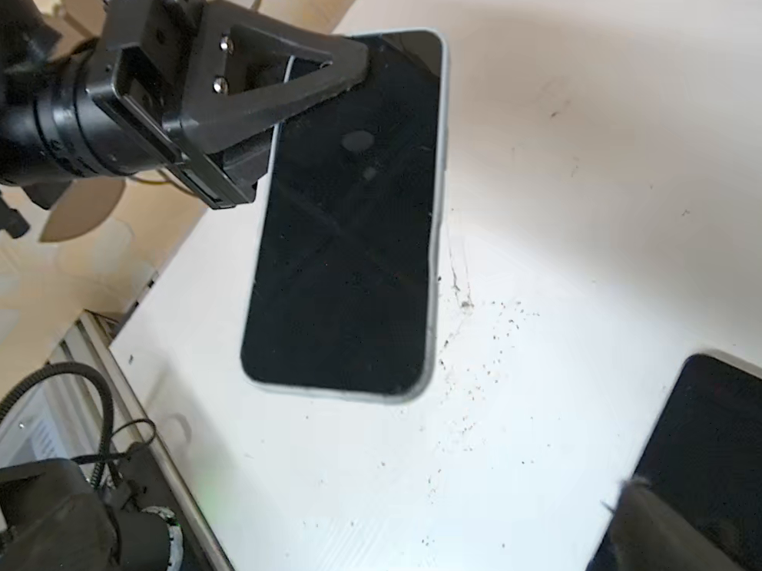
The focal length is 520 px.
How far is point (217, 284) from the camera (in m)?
0.551
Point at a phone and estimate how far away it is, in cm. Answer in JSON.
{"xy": [342, 307], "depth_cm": 19.1}
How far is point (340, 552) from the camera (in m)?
0.369
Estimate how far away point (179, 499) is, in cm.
45.5
